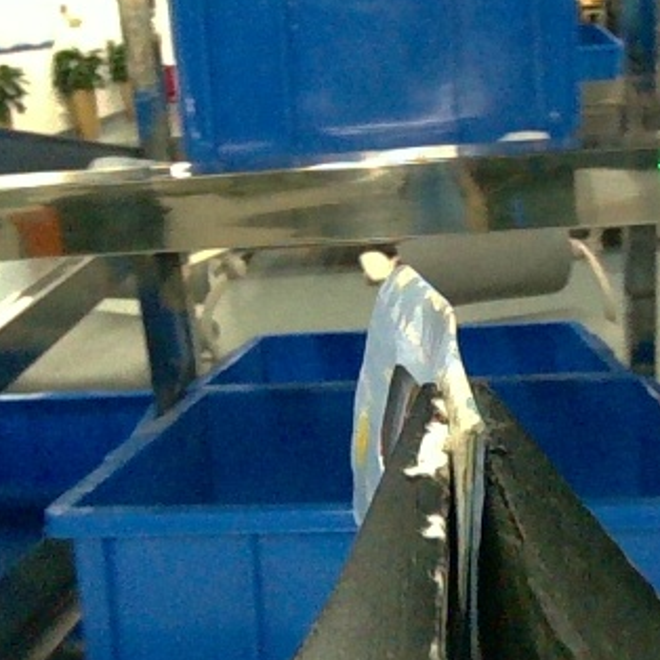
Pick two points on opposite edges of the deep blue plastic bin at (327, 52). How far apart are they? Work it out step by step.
True size ~ 32.3 cm
Opposite edges: (179, 66), (572, 29)
Size in pixels = sqrt((572 - 179)**2 + (66 - 29)**2) = 395 px
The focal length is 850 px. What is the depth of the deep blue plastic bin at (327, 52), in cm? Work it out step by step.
Depth = focal length * true size / size in pixels = 850 * 32.3 / 395 = 69.5 cm
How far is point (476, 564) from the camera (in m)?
0.085
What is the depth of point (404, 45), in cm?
69.4
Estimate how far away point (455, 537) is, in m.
0.085
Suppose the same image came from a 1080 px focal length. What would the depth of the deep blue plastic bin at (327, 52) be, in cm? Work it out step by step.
Depth = focal length * true size / size in pixels = 1080 * 32.3 / 395 = 88.3 cm
